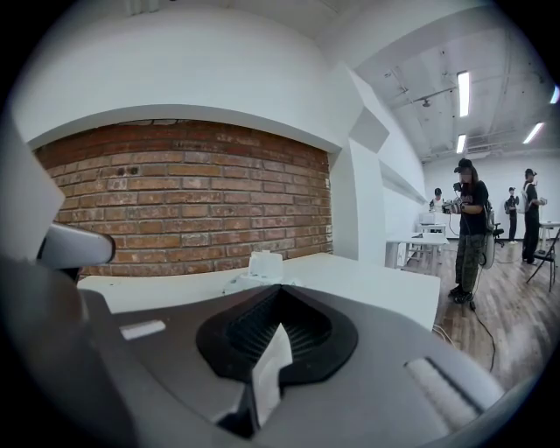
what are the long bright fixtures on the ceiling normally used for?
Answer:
they're used to light up the room.
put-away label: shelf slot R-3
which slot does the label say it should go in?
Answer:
slot R-3
Which one is less deep in the scene, the spot at (336, 121) or the spot at (388, 184)? Tell me briefly.
Answer:
The nearer one is the spot at (336, 121).
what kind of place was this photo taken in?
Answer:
it's a bright indoor room with white walls, a brick section and a wood-look floor.
The spot at pixel (262, 261) is how far from the camera? [centimetres] Tell me briefly.
Answer:
31.8cm.
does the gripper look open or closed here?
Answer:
it's hard to tell for sure, since the jaws aren't clearly visible in this view.
